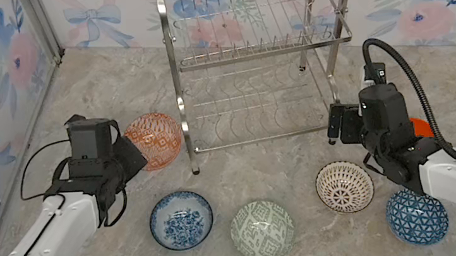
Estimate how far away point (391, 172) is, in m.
0.686
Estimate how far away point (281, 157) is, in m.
1.027
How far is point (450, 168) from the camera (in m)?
0.612
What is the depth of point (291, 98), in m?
1.135
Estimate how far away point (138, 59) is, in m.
1.211
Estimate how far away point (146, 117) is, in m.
0.928
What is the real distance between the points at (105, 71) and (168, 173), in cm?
35.3
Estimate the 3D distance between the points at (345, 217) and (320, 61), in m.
0.325
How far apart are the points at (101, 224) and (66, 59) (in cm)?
70.7
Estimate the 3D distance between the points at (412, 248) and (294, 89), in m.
0.444
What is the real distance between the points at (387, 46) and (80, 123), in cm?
46.4
